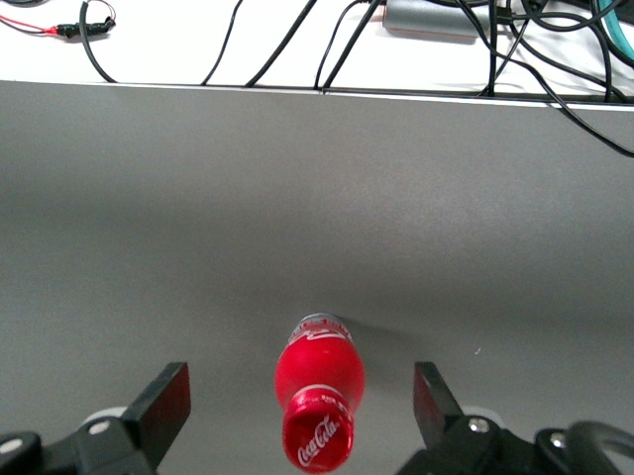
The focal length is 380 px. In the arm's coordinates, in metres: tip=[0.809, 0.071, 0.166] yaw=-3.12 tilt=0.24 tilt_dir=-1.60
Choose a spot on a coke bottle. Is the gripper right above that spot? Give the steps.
Coke bottle: pixel (320, 376)
Where the gripper would land: (303, 344)
Error right in the image ≈ 0.010 m
Error up in the image ≈ -0.011 m
Image right, in the arm's axes = (cos(yaw), sin(yaw)) = (cos(-3.12), sin(-3.12)) = (-1.000, -0.022)
Image up, in the arm's axes = (-sin(yaw), cos(yaw)) = (0.022, -1.000)
Move = error right * image right + error up * image up = 0.010 * (-1.000, -0.022) + (-0.011) * (0.022, -1.000) = (-0.010, 0.011) m
Target = tip + move = (0.809, 0.071) + (-0.010, 0.011) = (0.799, 0.082) m
Length of the move = sqrt((-0.010)^2 + 0.011^2) = 0.015 m
Lined up (within 0.02 m)? 0.015 < 0.02, so yes
